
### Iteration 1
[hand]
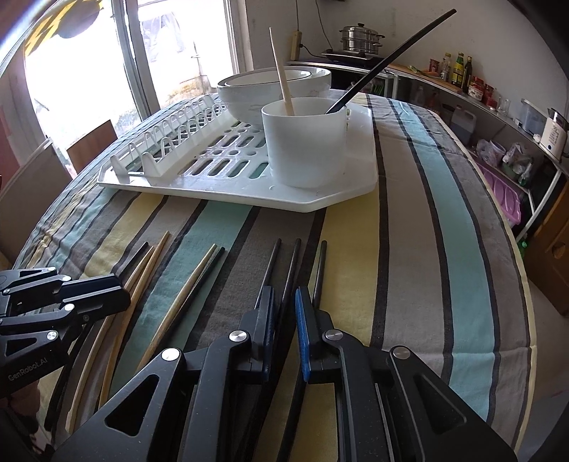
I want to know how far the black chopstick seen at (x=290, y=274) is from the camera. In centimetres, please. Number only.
14.0

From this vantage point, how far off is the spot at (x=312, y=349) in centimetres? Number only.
7.4

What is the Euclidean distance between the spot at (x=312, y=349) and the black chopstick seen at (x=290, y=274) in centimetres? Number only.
6.9

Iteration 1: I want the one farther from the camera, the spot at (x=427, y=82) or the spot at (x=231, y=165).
spot at (x=427, y=82)

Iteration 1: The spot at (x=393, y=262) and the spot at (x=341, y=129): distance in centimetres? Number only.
10.4


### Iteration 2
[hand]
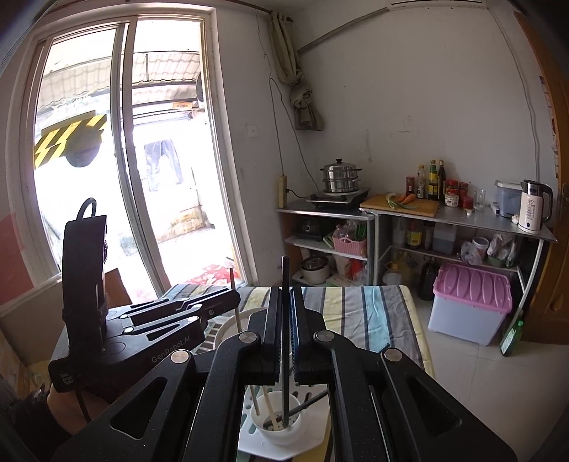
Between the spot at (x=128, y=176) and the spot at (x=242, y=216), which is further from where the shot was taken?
spot at (x=242, y=216)

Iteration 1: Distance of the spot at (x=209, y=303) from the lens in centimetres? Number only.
13.0


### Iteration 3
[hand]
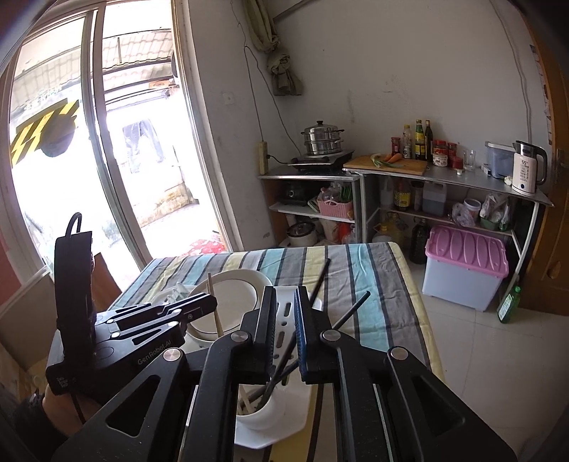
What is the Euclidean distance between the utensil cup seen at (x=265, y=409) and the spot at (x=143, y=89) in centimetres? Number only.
345.9

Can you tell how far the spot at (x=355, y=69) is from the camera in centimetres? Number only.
112.5

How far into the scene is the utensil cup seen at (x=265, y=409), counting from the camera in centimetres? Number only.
17.4


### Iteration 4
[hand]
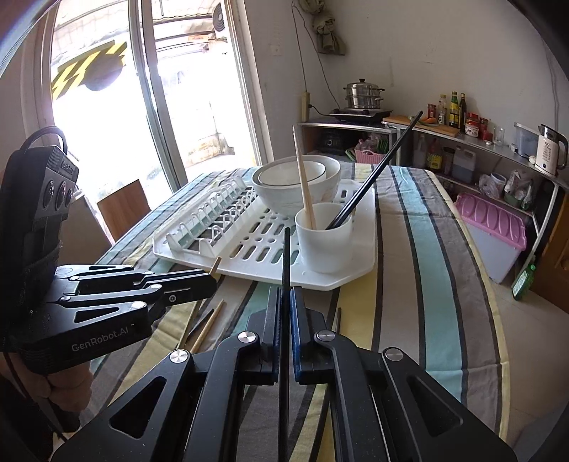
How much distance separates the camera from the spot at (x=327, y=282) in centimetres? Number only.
24.3

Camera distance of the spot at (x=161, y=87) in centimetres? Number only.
87.7

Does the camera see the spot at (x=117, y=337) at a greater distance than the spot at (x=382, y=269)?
no

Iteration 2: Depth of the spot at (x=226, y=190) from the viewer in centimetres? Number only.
142.9


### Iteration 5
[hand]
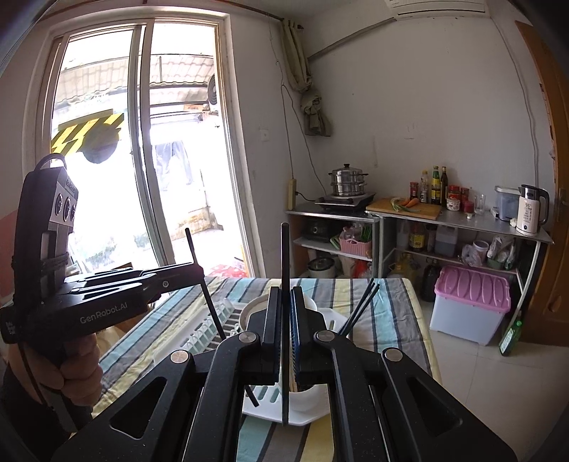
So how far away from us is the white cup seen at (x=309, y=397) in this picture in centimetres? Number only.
25.3

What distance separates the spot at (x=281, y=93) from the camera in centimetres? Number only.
144.1

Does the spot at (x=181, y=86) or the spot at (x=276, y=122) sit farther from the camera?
spot at (x=181, y=86)

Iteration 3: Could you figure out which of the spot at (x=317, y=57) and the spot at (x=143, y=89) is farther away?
spot at (x=143, y=89)

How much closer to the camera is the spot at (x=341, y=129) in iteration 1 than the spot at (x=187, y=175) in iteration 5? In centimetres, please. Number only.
272.0

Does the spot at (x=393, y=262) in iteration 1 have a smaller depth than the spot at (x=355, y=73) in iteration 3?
yes

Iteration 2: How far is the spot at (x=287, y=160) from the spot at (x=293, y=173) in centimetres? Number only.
11.2

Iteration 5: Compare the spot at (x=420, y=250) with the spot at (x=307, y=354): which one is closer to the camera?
spot at (x=307, y=354)

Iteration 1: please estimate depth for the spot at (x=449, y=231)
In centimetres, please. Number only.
15.1

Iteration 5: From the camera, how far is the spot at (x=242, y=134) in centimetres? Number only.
134.4

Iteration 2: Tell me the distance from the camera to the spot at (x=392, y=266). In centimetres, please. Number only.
134.2

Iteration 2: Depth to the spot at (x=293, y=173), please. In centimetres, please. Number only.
166.5

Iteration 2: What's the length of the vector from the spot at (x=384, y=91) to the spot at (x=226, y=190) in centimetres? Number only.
135.3

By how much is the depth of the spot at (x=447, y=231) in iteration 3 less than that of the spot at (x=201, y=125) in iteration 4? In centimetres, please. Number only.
67.3

